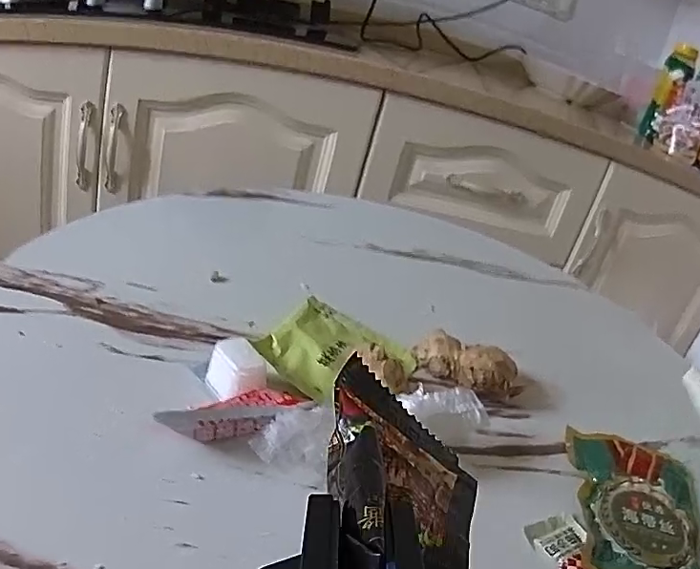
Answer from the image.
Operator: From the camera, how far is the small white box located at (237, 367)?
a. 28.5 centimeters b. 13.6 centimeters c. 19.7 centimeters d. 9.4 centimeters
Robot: a. 28.5 centimeters
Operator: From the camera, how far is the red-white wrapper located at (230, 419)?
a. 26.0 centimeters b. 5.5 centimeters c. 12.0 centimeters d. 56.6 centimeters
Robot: a. 26.0 centimeters
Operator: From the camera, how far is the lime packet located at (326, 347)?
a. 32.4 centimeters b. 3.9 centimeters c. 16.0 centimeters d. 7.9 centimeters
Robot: a. 32.4 centimeters
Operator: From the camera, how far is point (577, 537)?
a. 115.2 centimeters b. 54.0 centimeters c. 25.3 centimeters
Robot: c. 25.3 centimeters
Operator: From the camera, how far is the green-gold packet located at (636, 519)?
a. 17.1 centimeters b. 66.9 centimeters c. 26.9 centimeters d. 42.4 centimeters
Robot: c. 26.9 centimeters
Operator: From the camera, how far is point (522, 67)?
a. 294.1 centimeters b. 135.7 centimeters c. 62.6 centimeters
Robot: b. 135.7 centimeters
